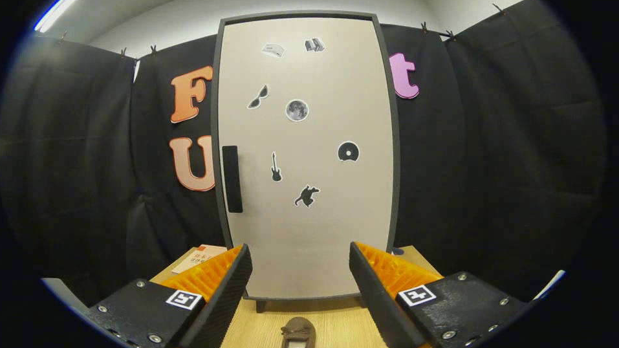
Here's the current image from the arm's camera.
Give the 3D distance separating the shoe cabinet seen at (308, 228) and the dark vertical handle seen at (231, 180).
Approximately 18.5 centimetres.
Give the 3D distance separating the surface at (134, 58) and the surface at (189, 240).
Approximately 146.6 centimetres.
Give the 3D distance separating the surface at (303, 182) and the surface at (259, 66).
Approximately 27.7 centimetres.
Give the 3D distance separating the surface at (260, 290) and the surface at (184, 242).
Approximately 87.3 centimetres.
